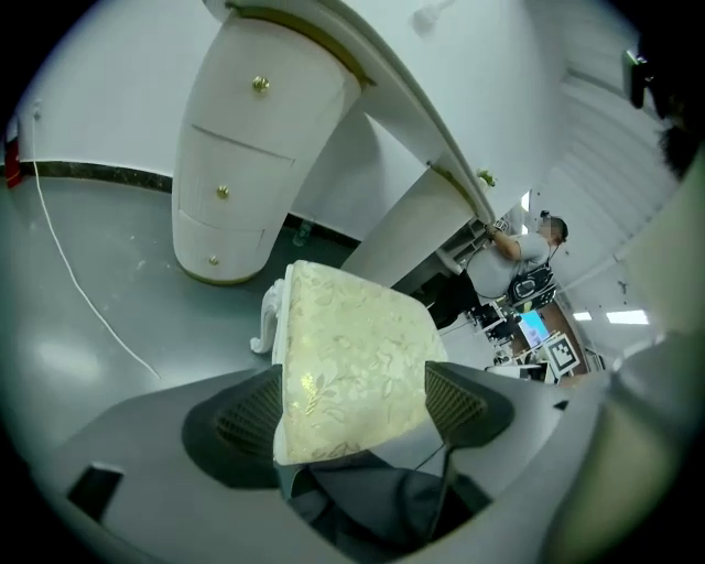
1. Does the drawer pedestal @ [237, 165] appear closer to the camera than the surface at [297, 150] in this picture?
Yes.
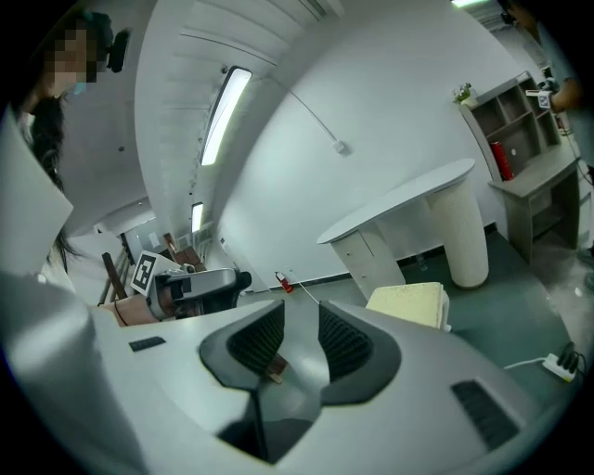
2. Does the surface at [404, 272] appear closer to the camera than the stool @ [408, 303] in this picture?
No.
